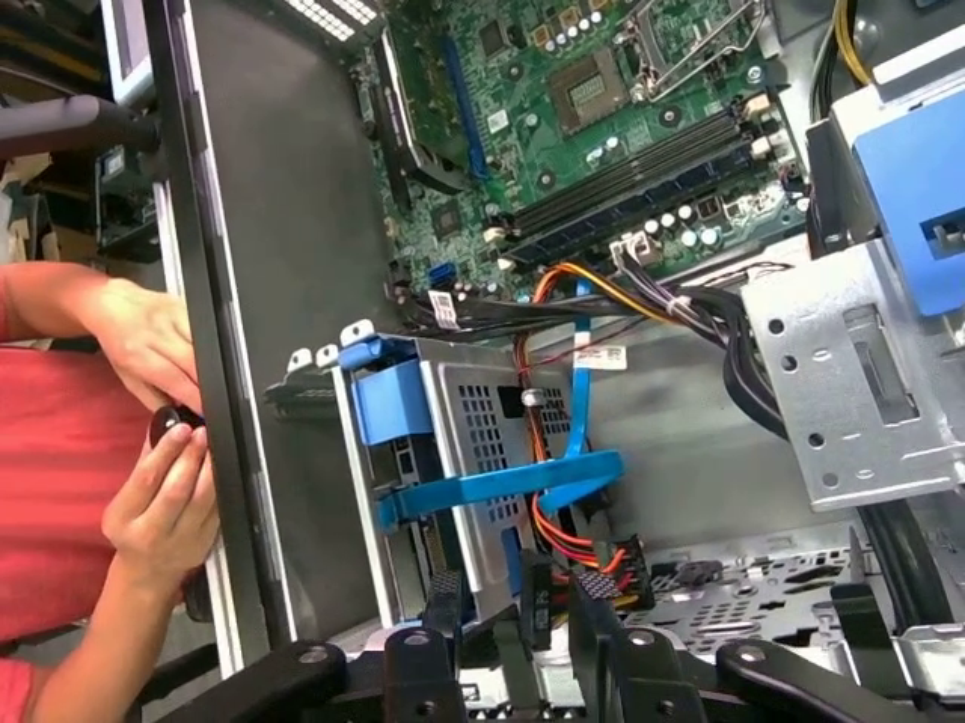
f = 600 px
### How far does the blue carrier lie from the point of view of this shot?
Somewhere near 0.23 metres.

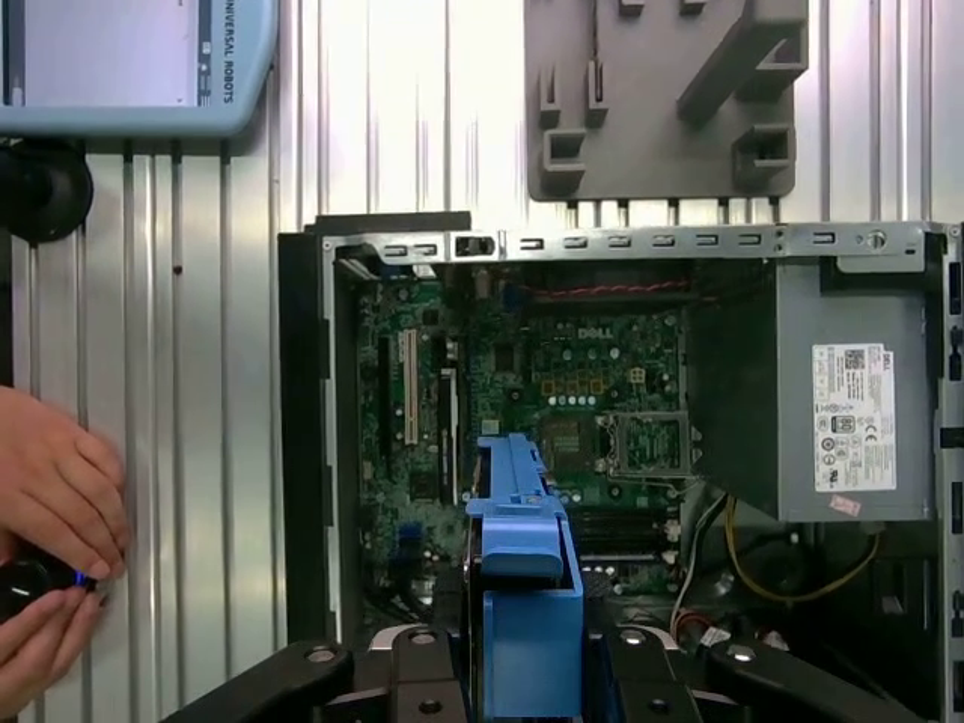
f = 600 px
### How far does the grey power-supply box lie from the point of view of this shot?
Somewhere near 0.31 metres.

